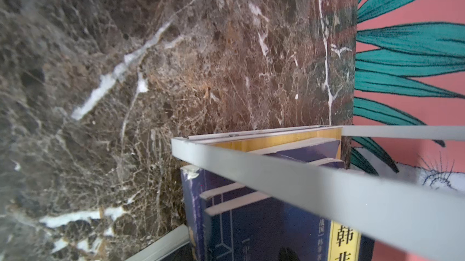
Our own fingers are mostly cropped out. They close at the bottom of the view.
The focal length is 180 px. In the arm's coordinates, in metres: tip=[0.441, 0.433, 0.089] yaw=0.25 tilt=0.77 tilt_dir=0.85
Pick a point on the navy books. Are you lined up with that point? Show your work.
Navy books: pixel (252, 240)
Going straight down, the gripper lands at: (231, 259)
Offset right in the picture ~ 0.011 m
Offset up in the picture ~ 0.007 m
Picture right, in the arm's axes = (cos(yaw), sin(yaw)) = (cos(0.25), sin(0.25)) = (0.969, 0.247)
Picture up, in the arm's axes = (-sin(yaw), cos(yaw)) = (-0.247, 0.969)
Move = offset right * picture right + offset up * picture up = 0.011 * (0.969, 0.247) + 0.007 * (-0.247, 0.969) = (0.009, 0.009) m
Target = tip + move = (0.441, 0.433) + (0.009, 0.009) = (0.450, 0.442) m
Length of the move = sqrt(0.009**2 + 0.009**2) = 0.013 m
Lined up (within 0.02 m)? 0.013 < 0.02, so yes
